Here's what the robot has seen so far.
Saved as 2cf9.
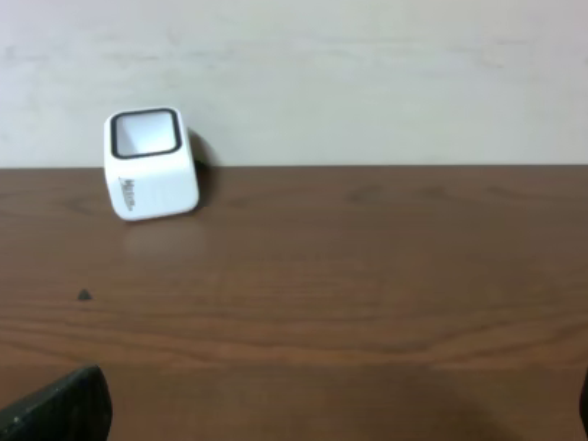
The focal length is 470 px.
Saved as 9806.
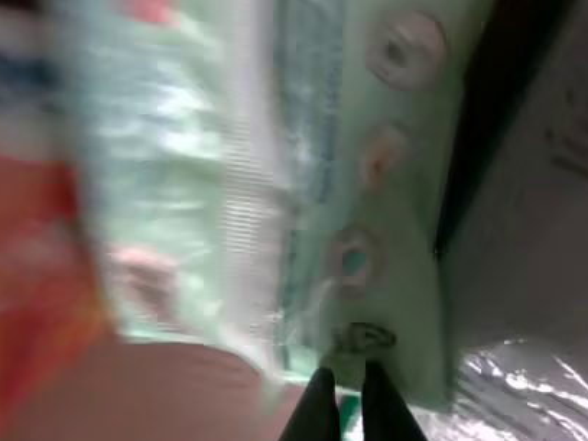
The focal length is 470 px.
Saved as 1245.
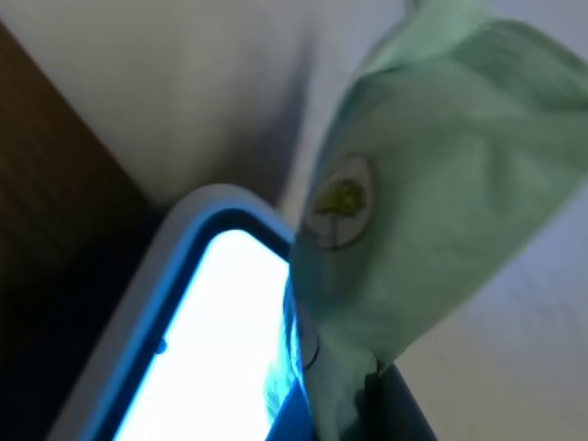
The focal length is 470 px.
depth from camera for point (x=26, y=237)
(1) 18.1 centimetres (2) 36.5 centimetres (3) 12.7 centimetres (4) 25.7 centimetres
(1) 18.1 centimetres
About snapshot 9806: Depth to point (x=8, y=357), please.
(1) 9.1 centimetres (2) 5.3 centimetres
(1) 9.1 centimetres
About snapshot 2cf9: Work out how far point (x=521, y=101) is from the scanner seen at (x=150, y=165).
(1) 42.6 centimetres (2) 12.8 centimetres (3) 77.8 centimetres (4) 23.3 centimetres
(1) 42.6 centimetres
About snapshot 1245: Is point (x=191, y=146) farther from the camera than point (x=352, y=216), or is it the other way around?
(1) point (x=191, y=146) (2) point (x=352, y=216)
(1) point (x=191, y=146)
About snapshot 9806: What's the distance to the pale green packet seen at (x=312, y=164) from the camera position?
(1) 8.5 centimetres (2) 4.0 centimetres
(1) 8.5 centimetres
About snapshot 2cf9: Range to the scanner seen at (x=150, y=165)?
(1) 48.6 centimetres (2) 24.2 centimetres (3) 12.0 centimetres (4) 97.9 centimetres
(1) 48.6 centimetres
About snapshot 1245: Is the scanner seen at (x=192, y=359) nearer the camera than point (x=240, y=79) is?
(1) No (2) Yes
(2) Yes
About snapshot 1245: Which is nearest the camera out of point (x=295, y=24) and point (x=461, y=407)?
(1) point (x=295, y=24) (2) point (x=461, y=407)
(1) point (x=295, y=24)
